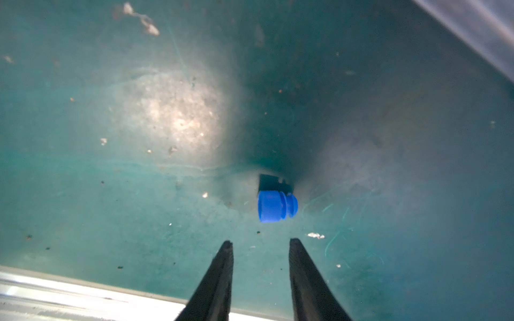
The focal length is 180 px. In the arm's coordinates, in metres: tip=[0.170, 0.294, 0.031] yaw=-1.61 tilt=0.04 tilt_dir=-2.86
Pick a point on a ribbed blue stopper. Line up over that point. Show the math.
Ribbed blue stopper: at (276, 207)
Going straight down, the gripper lands at: (257, 218)
Error right in the image ~ 0.010 m
Error up in the image ~ 0.021 m
Image right, in the arm's axes = (cos(yaw), sin(yaw)) = (cos(-1.61), sin(-1.61)) = (-0.039, -0.999)
Image up, in the arm's axes = (-sin(yaw), cos(yaw)) = (0.999, -0.039)
Move = error right * image right + error up * image up = 0.010 * (-0.039, -0.999) + 0.021 * (0.999, -0.039) = (0.021, -0.011) m
Goal = tip + move = (0.170, 0.294) + (0.021, -0.011) = (0.191, 0.283) m
Length of the move = sqrt(0.021**2 + (-0.011)**2) = 0.024 m
Already lined up (within 0.02 m)? 0.024 >= 0.02, so no
